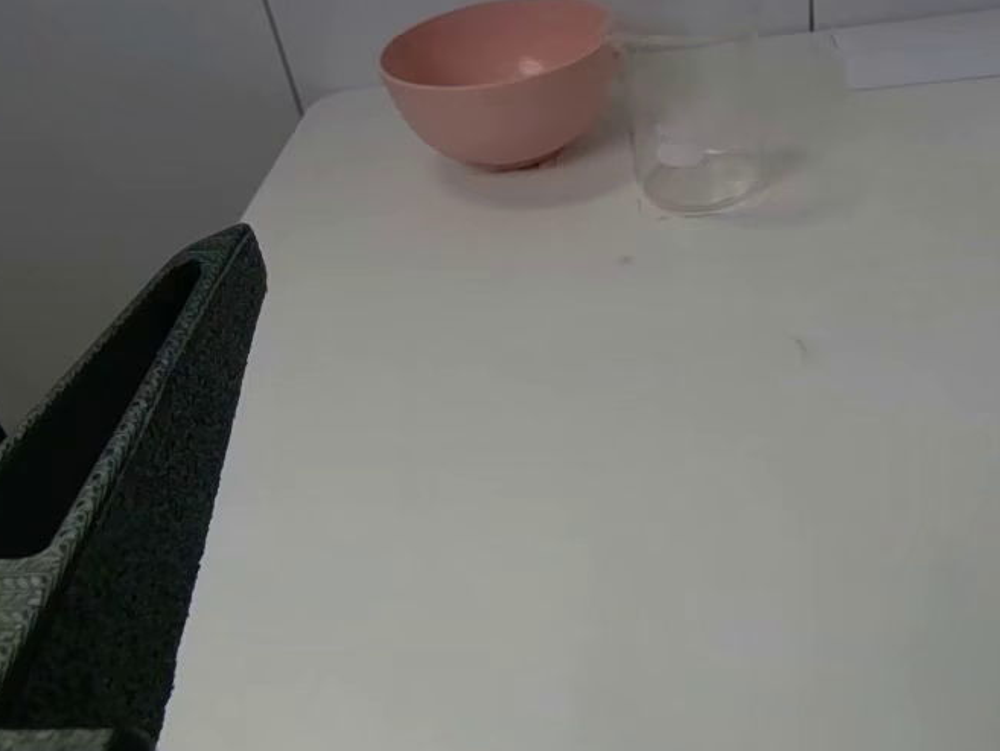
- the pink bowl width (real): 12.9 cm
